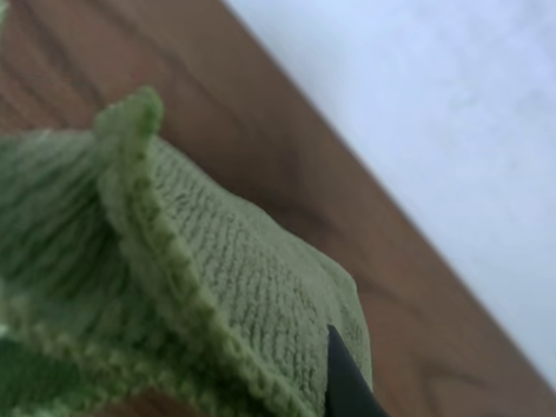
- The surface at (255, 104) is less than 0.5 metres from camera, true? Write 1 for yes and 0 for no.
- 1
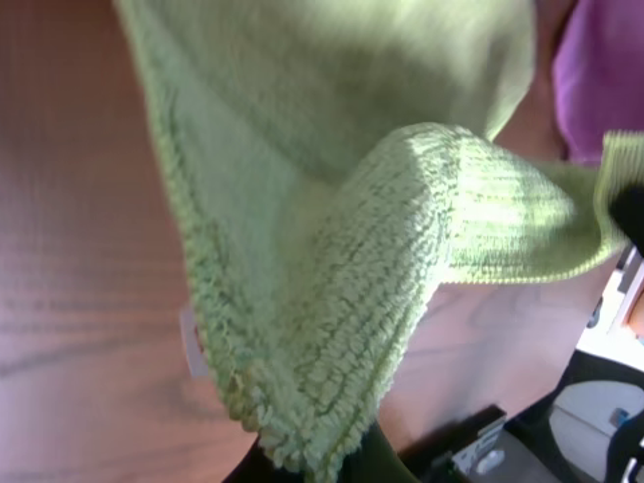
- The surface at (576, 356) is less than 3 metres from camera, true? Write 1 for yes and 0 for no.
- 1
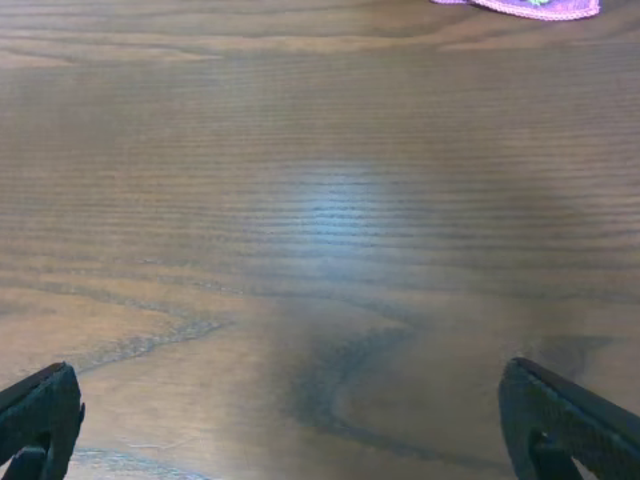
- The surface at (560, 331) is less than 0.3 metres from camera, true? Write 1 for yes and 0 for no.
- 1
